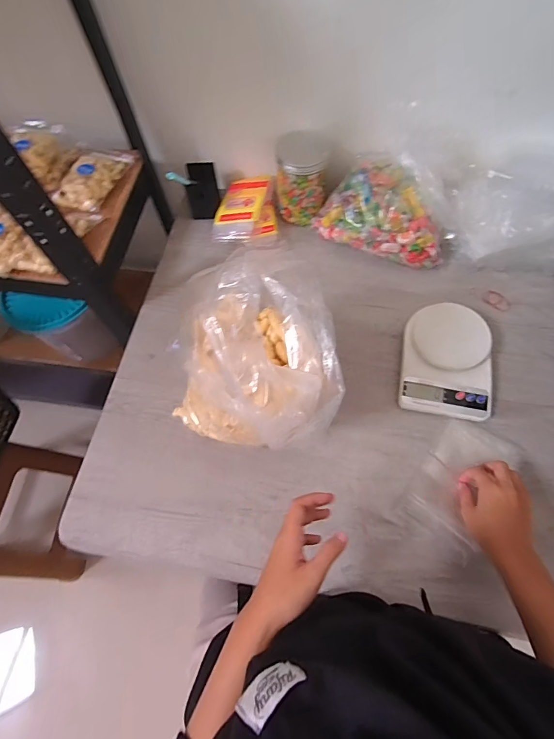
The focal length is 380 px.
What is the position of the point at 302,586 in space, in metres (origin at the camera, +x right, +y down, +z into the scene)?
(0.023, 0.195, 0.341)

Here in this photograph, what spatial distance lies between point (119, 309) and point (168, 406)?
0.205 m

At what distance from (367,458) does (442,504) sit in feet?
0.362

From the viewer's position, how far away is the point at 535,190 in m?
0.564

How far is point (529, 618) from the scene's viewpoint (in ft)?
1.255

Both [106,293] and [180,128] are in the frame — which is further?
[180,128]

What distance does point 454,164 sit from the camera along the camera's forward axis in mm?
605

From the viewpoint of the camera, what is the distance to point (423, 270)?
0.695 m

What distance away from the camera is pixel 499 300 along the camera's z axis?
65.2cm

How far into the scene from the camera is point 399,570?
0.487 meters

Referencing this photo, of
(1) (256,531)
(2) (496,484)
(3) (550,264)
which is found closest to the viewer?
(2) (496,484)

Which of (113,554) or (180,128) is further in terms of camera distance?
(180,128)

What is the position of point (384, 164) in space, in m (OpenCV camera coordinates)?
(0.179, -0.343, 0.634)

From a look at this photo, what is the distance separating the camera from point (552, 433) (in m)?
0.549

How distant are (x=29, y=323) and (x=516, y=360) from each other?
962 mm

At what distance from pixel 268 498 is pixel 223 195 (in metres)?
0.601

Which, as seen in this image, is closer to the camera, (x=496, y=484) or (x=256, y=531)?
(x=496, y=484)

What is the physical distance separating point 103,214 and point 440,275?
0.595 m

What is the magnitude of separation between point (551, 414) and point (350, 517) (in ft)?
1.117

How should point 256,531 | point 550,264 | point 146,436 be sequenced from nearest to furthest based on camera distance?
point 256,531
point 146,436
point 550,264

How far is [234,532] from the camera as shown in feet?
1.687

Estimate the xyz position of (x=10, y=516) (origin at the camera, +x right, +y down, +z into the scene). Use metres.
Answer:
(-0.894, 0.495, 1.272)

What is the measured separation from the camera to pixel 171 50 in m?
0.600
